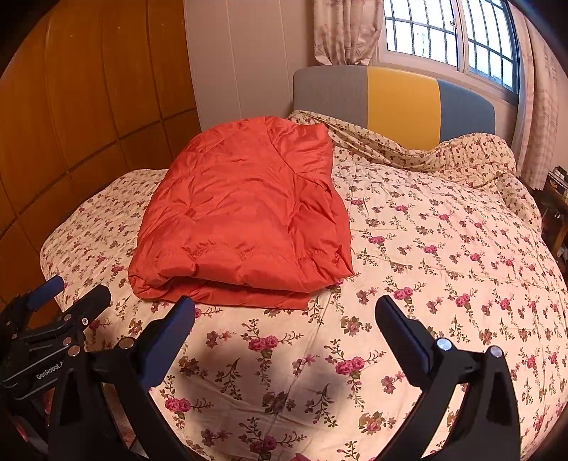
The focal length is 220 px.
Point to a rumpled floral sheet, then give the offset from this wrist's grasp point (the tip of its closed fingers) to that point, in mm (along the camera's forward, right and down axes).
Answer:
(462, 153), offset (603, 863, -447)

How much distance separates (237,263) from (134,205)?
503 mm

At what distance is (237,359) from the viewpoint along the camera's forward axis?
0.201m

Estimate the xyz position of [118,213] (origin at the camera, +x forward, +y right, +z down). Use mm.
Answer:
(500, -483, -71)

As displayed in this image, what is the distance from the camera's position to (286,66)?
1.074 metres

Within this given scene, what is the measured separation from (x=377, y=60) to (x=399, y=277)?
1319 millimetres

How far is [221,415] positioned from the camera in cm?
15.2

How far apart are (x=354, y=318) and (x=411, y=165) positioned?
87.9cm

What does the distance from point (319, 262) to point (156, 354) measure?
0.582 ft

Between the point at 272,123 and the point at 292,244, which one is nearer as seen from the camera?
the point at 292,244

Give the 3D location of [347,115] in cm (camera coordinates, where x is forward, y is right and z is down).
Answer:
(89.3, 30.6, -58.6)

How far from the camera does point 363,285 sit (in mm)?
271

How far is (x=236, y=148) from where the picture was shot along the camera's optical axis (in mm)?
280

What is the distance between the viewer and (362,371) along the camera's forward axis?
0.182 metres

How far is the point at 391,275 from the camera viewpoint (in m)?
0.278

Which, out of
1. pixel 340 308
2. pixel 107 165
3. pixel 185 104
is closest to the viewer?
pixel 340 308

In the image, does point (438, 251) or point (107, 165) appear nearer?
point (438, 251)

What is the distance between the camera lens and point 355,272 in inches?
11.42

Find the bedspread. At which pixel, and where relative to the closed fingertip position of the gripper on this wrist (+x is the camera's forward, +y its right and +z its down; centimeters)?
(444, 248), offset (17.6, 27.8, -1.7)
